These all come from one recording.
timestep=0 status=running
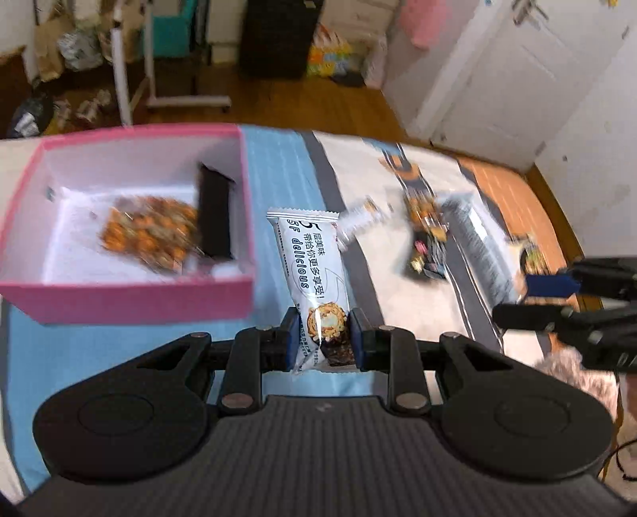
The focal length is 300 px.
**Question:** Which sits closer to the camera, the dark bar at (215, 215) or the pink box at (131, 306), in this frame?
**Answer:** The pink box

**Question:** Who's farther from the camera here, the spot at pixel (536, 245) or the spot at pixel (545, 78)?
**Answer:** The spot at pixel (545, 78)

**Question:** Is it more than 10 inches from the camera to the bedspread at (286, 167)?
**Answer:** Yes

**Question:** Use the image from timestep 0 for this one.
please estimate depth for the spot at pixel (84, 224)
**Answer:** 12.2 inches

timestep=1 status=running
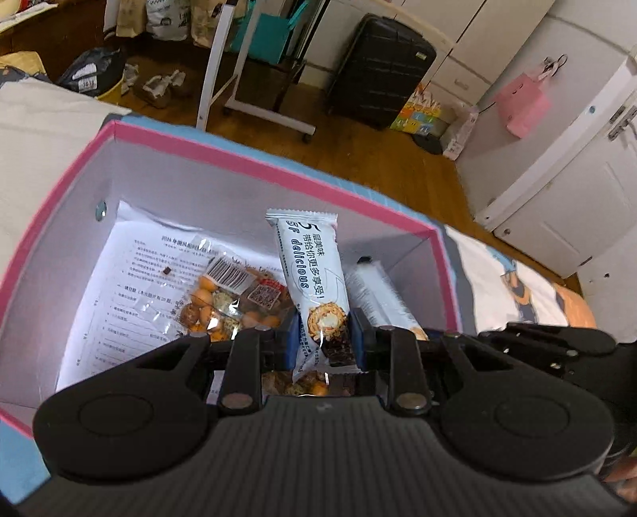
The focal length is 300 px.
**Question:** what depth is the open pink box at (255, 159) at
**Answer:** 8.0 inches

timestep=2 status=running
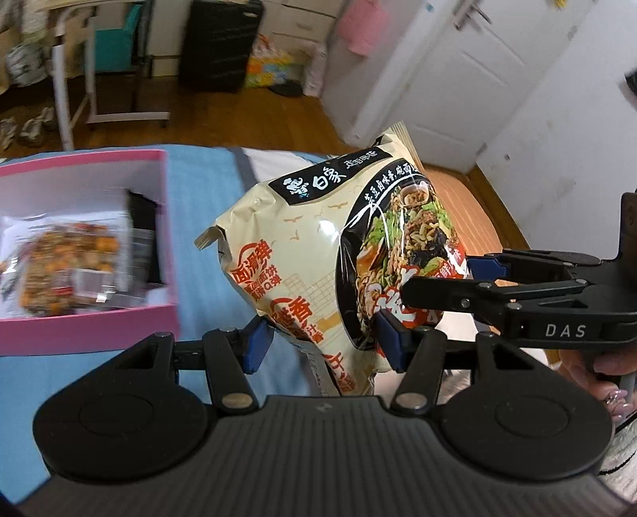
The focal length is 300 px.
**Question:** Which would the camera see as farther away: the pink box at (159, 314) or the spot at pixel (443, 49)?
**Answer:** The spot at pixel (443, 49)

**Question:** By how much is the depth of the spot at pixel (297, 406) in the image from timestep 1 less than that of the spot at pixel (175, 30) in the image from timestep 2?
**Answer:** 40.0 inches

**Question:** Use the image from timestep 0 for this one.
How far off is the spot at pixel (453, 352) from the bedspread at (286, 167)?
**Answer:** 16.7 inches

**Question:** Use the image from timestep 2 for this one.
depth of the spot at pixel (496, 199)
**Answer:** 66.5 inches

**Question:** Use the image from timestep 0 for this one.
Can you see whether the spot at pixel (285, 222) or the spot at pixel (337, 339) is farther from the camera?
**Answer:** The spot at pixel (285, 222)

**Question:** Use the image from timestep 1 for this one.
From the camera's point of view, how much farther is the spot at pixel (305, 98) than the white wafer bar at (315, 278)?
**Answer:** 46.0 inches

